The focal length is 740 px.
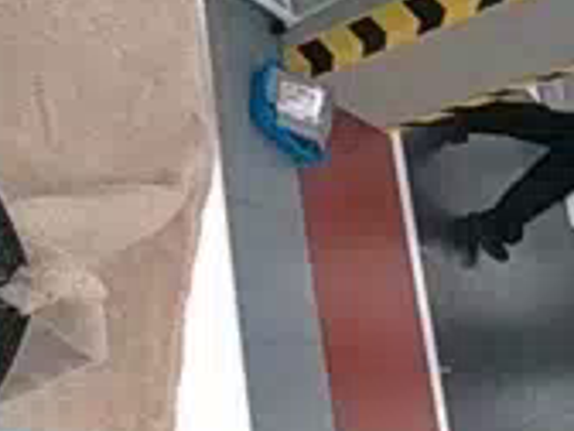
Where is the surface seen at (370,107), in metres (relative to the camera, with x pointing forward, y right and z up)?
(2.833, 0.311, 0.396)

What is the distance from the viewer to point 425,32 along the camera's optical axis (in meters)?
2.318

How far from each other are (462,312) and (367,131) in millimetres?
1054

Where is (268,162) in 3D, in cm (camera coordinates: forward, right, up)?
(226.1, -5.8, 15.5)

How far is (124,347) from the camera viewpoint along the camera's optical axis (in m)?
0.413

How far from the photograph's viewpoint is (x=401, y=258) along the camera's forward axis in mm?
3004

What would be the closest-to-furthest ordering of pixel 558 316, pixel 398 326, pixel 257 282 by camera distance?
pixel 257 282 < pixel 398 326 < pixel 558 316

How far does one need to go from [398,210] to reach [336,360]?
3.098ft

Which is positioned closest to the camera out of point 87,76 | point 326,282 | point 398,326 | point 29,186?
point 29,186

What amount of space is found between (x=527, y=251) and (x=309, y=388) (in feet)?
10.418

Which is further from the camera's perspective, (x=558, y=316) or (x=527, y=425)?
(x=558, y=316)

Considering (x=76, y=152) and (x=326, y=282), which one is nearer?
(x=76, y=152)

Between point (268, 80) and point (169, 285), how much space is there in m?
1.863

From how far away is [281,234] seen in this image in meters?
2.222

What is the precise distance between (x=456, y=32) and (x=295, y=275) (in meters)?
0.904

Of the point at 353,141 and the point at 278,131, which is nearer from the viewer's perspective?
the point at 278,131

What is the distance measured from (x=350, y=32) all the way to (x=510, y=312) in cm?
238.7

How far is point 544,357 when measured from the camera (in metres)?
4.633

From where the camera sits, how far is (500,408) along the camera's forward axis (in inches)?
142.92

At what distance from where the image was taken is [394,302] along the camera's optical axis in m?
2.827

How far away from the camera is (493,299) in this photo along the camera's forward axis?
13.085 feet

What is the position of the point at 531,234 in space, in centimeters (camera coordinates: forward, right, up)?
(509.7, 166.4, -13.6)

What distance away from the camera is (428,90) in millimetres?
2763
